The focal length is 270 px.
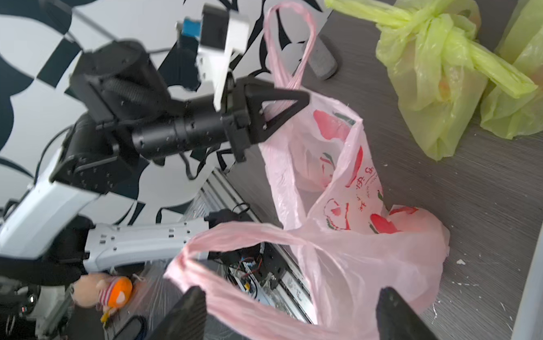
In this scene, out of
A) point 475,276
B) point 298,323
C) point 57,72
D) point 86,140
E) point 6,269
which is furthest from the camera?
point 57,72

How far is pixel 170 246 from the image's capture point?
0.511 m

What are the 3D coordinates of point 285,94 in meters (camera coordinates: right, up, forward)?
(0.017, 0.083, 0.311)

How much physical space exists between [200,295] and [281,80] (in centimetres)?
26.0

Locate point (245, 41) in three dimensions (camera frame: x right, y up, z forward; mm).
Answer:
(-25, 119, 263)

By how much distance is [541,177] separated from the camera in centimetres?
35.6

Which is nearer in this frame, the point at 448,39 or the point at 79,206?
the point at 448,39

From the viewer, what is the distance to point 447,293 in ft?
1.294

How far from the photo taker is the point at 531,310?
0.853 ft

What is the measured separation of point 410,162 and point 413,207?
0.080 m

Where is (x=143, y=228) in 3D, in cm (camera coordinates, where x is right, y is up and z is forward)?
(-21.8, -9.1, 51.0)

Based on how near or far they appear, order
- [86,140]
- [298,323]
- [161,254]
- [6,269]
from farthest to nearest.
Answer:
[161,254]
[6,269]
[86,140]
[298,323]

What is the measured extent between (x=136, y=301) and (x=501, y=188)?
0.955m

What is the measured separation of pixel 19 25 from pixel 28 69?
0.243 ft

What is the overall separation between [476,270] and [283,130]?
13.24 inches

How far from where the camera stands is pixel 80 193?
35.8 cm

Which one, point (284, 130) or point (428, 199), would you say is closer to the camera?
point (284, 130)

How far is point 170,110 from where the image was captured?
0.305 m

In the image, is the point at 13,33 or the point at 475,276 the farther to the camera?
the point at 13,33

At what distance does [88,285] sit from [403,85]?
971 mm

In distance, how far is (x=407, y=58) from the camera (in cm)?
39.0

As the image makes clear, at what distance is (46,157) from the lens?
0.640 meters

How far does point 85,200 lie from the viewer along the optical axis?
1.222ft
